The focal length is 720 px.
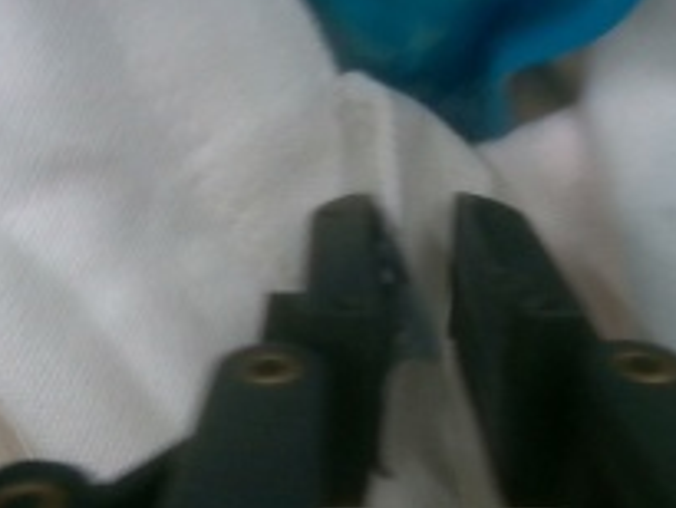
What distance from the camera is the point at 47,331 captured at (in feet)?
0.383

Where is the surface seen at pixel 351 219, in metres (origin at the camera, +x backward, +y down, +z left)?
(-0.095, -0.005, -0.002)

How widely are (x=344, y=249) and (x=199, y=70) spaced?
0.051 metres

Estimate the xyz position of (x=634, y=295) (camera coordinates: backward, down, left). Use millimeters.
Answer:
(-123, 7, -51)

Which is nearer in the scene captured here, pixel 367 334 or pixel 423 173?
pixel 367 334

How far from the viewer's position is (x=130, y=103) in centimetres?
12.1

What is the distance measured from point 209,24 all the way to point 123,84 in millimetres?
18

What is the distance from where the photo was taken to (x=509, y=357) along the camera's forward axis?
0.075 meters

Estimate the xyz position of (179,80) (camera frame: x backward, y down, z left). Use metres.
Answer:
(-0.122, -0.030, 0.027)

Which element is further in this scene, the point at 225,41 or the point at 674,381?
the point at 225,41

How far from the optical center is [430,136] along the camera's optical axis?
0.109 meters

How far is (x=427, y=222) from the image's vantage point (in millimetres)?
106

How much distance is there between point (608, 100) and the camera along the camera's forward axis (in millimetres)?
131

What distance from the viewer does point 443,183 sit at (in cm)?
10.9

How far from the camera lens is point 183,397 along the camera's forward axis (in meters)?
0.115

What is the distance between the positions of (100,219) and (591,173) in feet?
0.283

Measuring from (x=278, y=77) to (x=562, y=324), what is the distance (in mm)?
67

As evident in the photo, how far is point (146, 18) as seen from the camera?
12.1 cm

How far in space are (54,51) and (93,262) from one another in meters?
0.036

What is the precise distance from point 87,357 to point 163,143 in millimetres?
37
